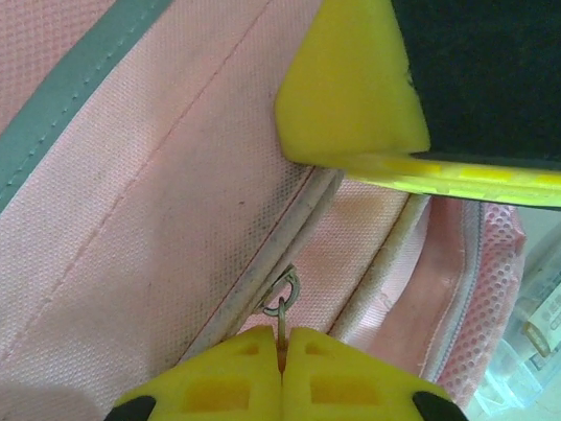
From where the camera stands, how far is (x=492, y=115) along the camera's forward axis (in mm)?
55

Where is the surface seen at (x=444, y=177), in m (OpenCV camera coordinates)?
(0.025, -0.005, 0.063)

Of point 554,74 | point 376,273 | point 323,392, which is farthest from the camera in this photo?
point 376,273

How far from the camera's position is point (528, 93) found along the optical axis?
53 mm

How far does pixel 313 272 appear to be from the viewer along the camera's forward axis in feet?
0.34

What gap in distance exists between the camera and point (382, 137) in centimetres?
6.4

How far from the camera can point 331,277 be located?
106 millimetres

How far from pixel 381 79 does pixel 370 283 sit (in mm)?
62

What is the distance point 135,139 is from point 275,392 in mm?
58

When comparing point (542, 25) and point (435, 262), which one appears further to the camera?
point (435, 262)

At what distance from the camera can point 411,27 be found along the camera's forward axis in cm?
6.0

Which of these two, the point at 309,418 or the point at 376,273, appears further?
the point at 376,273

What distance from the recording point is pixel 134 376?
89mm

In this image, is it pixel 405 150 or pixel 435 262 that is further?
pixel 435 262

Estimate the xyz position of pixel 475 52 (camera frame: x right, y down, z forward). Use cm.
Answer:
(2.7, -2.2, 5.6)

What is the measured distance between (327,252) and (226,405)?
0.05 metres

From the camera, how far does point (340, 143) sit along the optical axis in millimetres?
73

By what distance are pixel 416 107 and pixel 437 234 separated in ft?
0.28

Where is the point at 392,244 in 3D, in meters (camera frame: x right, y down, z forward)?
(0.030, 0.009, 0.112)

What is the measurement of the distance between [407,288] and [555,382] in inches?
7.05

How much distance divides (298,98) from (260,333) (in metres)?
0.05

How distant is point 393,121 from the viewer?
0.203ft

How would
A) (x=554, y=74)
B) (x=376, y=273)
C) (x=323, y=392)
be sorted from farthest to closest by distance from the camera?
1. (x=376, y=273)
2. (x=323, y=392)
3. (x=554, y=74)
